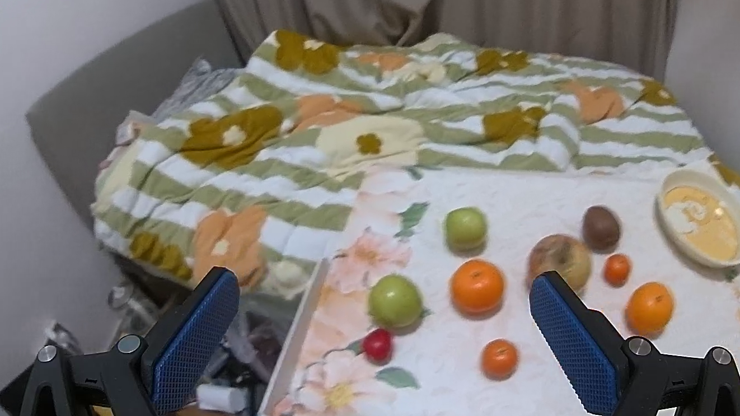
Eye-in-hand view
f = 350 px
### If the image were flipped only top to bottom, which side of the green round fruit at (396, 300) would the brown fruit at (601, 230) be on, left or right?
Right.

### From the camera's view, which of right or left makes the statement 'the brown fruit at (601, 230) lies to the ___ of the green round fruit at (396, 300)' untrue?
Left.

### With y measured downward from the top of the image, whose center has the higher y number, the green round fruit at (396, 300) or the brown fruit at (601, 230)?
The green round fruit.

